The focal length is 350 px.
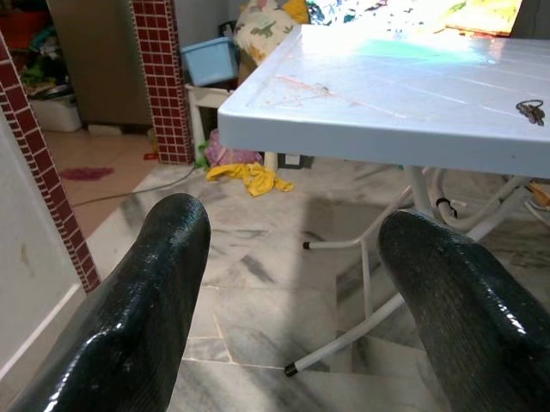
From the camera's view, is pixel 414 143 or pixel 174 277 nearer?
pixel 174 277

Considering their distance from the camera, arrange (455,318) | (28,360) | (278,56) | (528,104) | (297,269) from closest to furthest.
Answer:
(455,318), (528,104), (278,56), (28,360), (297,269)

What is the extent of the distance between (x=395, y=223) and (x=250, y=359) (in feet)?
2.989

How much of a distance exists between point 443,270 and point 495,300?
0.044ft

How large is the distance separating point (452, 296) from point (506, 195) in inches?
27.40

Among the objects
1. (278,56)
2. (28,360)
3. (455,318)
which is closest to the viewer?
(455,318)

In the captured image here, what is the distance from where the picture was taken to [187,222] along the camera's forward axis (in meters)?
0.089

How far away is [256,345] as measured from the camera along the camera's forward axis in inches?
37.05

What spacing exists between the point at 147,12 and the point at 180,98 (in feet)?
1.180

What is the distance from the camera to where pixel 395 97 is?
45.2cm

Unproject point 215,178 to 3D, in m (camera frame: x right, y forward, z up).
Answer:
(-0.303, 1.640, 0.128)

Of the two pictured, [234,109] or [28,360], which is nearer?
[234,109]

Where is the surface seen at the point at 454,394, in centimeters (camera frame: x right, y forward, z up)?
(3.5, 6.9, -3.8)

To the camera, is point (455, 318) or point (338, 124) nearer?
point (455, 318)

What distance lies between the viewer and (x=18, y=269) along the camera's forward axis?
31.82 inches

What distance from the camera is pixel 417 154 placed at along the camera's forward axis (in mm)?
369

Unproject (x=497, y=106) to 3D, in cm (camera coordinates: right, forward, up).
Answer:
(27.4, 43.2, 12.6)

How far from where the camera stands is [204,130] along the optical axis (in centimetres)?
171.8

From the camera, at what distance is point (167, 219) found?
0.087m

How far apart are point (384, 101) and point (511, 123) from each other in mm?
141

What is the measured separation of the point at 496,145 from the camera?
35.2cm

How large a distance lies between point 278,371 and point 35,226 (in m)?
0.707

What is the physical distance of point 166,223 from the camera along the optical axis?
3.35 inches
